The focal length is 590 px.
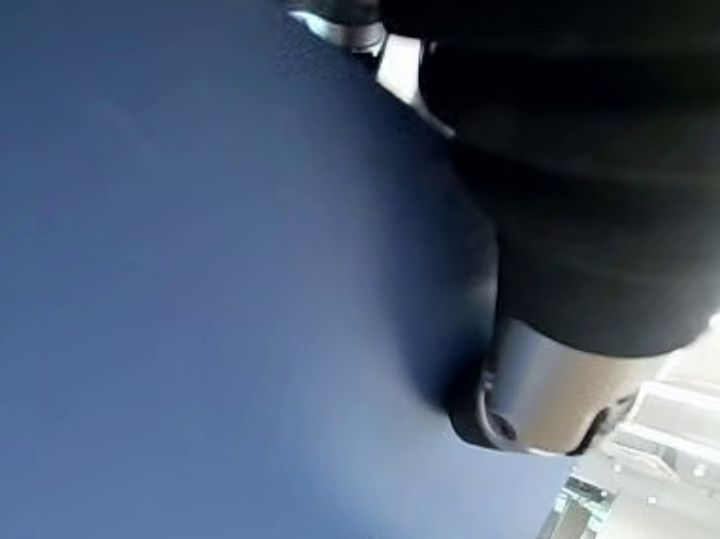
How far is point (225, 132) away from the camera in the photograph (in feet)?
0.210

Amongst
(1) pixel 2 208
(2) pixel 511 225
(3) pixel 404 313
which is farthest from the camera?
(3) pixel 404 313

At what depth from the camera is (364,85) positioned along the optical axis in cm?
6.9

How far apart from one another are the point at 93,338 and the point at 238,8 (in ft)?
0.121

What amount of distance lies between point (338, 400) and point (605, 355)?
0.041m

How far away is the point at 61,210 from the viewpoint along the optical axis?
5.4cm

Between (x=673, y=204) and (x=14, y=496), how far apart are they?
0.073 m

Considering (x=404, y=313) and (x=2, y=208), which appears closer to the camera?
(x=2, y=208)

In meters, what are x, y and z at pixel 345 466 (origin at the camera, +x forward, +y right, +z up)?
(0.100, -0.002, -0.035)

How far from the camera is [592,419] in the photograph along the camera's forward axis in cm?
8.3

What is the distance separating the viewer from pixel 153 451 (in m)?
0.072

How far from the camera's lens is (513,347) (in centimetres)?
8.7

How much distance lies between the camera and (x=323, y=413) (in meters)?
0.096

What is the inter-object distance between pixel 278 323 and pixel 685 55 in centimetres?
5.2

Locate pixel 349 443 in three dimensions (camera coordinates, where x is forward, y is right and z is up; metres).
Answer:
(0.100, -0.002, -0.031)

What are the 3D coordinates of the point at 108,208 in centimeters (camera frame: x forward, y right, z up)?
(5.9, -2.6, 0.6)

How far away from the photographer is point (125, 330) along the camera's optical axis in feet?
0.209

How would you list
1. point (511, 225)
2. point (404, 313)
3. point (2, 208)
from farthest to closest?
point (404, 313), point (511, 225), point (2, 208)

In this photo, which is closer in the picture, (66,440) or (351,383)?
(66,440)

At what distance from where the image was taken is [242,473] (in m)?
0.088

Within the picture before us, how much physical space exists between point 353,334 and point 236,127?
0.039 m

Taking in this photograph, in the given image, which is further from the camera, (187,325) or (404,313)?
(404,313)

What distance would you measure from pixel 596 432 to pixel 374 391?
3.4 centimetres
